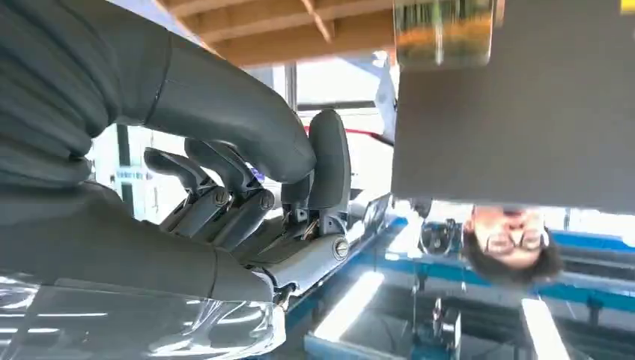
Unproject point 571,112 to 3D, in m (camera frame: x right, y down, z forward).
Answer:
(0.167, -0.046, 0.211)

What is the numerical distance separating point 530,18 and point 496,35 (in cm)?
2.5

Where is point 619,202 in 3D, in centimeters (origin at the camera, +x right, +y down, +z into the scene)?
(18.1, 1.2, 19.3)

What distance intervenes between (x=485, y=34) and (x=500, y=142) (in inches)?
3.10

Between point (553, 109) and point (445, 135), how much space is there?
0.230ft

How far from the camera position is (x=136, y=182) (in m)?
3.417

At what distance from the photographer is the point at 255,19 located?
21.9cm

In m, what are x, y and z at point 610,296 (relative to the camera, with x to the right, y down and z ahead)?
(3.244, 1.257, 3.556)

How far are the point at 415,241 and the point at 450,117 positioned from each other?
1.973 meters

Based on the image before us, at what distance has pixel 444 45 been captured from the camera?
0.186 meters

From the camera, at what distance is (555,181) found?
0.206 meters

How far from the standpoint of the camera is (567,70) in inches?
8.54

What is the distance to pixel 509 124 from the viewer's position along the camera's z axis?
0.222 metres

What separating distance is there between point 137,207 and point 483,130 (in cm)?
376.7

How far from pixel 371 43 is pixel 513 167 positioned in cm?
12.6

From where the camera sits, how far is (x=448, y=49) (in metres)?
0.187

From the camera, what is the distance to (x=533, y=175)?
211 millimetres

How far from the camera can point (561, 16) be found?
226 mm
